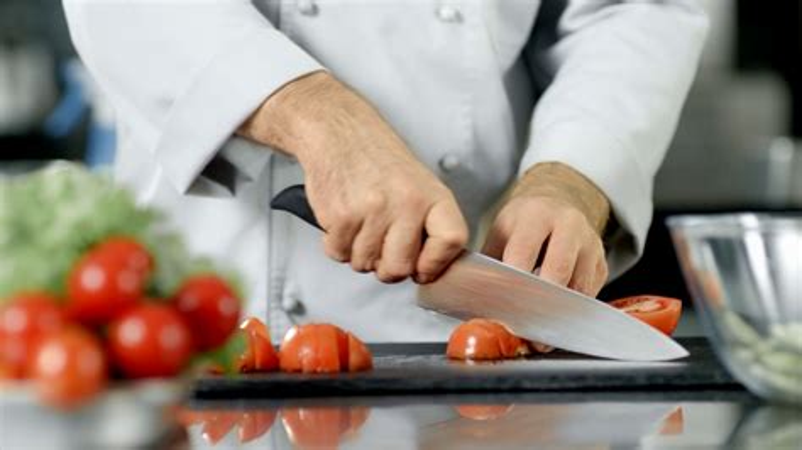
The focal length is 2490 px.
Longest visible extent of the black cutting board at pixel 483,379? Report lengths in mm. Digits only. 364
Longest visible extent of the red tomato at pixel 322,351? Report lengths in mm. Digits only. 65
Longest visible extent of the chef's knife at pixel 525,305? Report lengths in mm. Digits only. 322
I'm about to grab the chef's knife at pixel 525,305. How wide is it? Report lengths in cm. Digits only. 4.2
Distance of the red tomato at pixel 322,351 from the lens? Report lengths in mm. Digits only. 1791
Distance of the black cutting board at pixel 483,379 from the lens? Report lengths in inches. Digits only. 67.8
